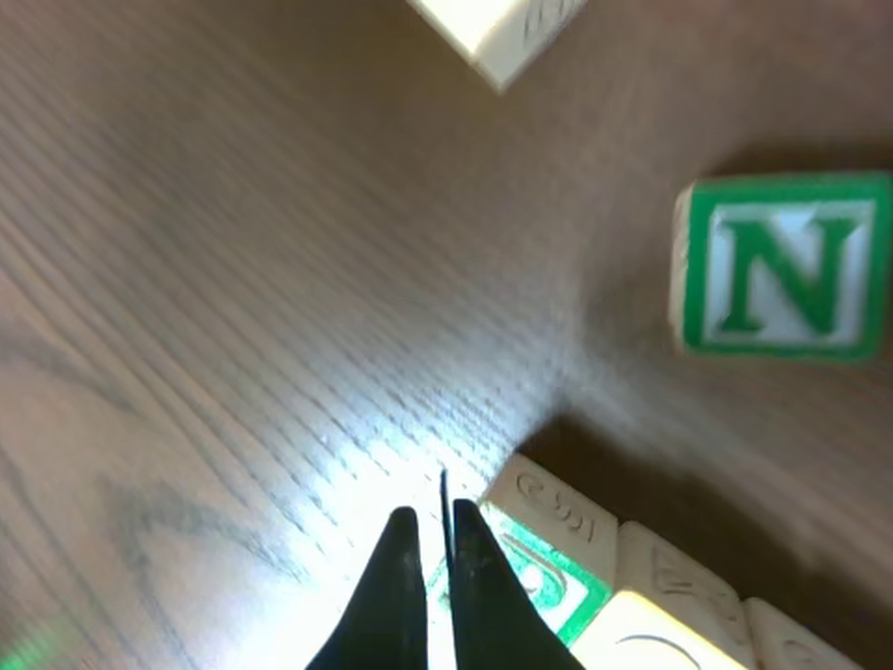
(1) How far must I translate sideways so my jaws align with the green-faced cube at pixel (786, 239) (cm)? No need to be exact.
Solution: 6 centimetres right
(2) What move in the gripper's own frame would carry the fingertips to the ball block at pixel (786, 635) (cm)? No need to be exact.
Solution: 8 centimetres right, 4 centimetres down, 2 centimetres forward
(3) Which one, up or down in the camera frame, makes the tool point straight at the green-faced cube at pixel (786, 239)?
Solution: up
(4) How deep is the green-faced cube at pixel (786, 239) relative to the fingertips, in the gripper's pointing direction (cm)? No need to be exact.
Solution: about 2 centimetres
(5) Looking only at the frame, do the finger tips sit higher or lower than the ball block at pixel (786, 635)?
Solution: higher
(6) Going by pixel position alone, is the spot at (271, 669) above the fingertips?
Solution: no
